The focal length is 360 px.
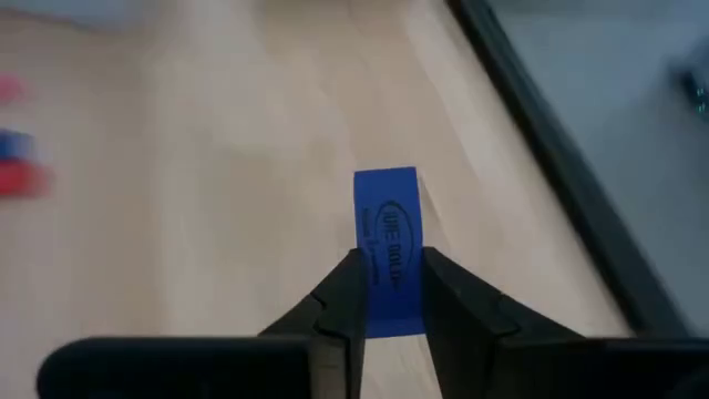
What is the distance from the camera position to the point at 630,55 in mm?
1967

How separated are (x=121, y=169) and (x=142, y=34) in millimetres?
126

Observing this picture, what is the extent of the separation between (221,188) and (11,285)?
0.393 ft

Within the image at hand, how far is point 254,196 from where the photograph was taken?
244 millimetres

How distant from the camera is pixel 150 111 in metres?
0.257

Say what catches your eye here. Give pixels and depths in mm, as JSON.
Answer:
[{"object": "short blue crayon", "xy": [386, 239], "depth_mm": 102}]

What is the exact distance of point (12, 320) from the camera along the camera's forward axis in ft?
0.606

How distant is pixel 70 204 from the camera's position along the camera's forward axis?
0.710 feet

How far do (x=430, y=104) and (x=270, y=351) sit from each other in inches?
12.17

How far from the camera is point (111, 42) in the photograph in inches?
10.90

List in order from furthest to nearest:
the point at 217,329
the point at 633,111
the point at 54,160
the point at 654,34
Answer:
the point at 654,34, the point at 633,111, the point at 54,160, the point at 217,329

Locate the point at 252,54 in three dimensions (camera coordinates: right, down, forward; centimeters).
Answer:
(-8.7, -12.4, 30.1)

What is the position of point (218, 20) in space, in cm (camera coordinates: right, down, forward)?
(-12.0, -15.9, 31.2)

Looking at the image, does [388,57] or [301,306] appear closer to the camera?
[301,306]

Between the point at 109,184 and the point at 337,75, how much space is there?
0.628ft

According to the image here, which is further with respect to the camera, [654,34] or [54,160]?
[654,34]

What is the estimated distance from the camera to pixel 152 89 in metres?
0.266

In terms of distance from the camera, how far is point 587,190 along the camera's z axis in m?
0.287
